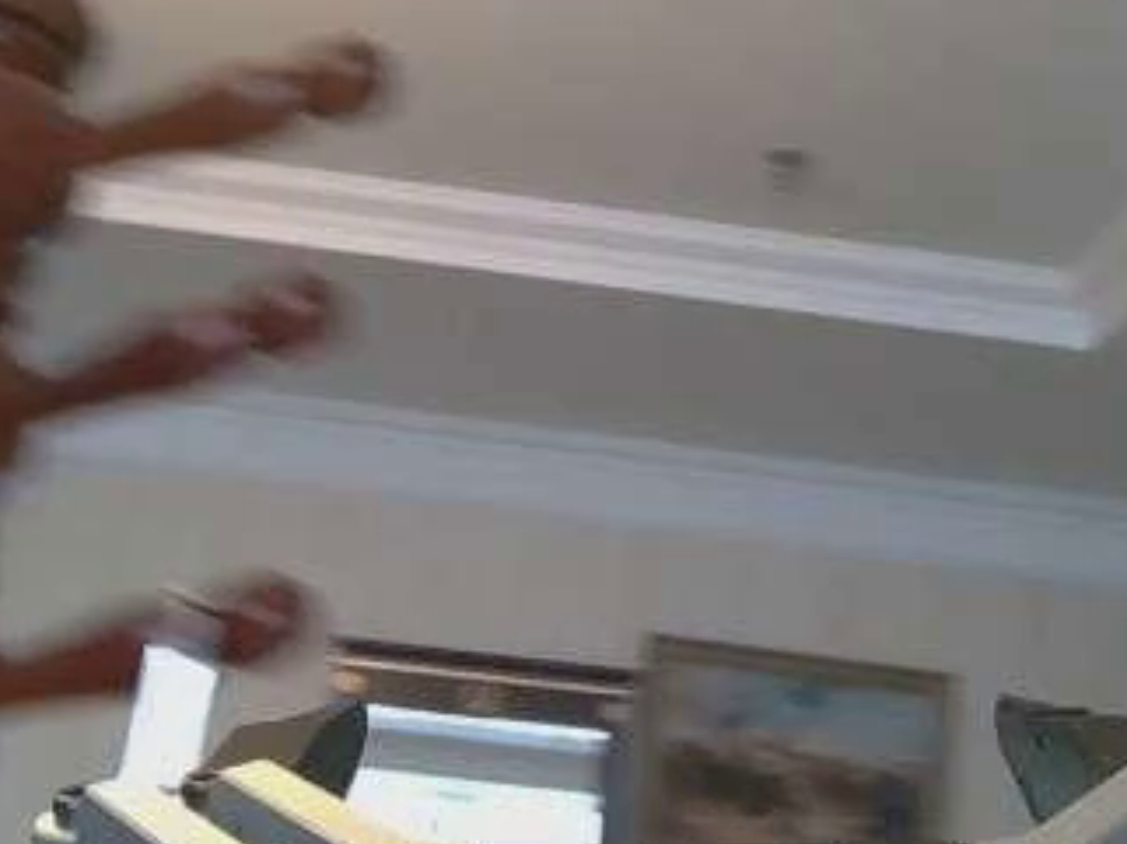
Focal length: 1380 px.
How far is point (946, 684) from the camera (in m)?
3.569
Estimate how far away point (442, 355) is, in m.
3.227
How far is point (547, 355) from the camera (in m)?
3.164
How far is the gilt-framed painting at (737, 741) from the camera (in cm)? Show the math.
True span: about 84.1 cm
Endpoints: (621, 736), (949, 752)
Span in the image = sqrt((949 - 621)^2 + (752 - 736)^2) = 328 px
Distance from the camera = focal length * true span / span in the image = 1380 * 84.1 / 328 = 353.8 cm
